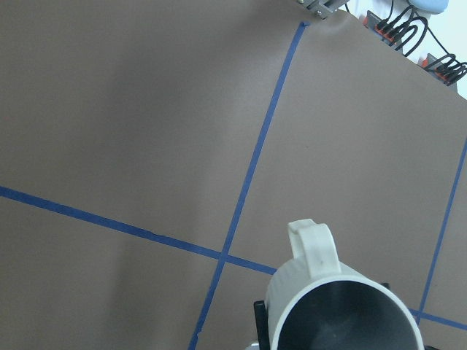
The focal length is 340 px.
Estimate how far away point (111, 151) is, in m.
0.40
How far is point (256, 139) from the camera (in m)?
0.47
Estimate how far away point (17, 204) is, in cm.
36.0
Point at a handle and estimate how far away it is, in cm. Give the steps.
Location: (311, 240)
Edge pixels: (292, 252), (334, 243)
Size in the image = √((334 − 292)² + (252 − 243)²) = 43 px
True size ≈ 2.6 cm
Depth = focal length × true size ÷ size in the image = 340 × 2.6 ÷ 43 = 20.6 cm
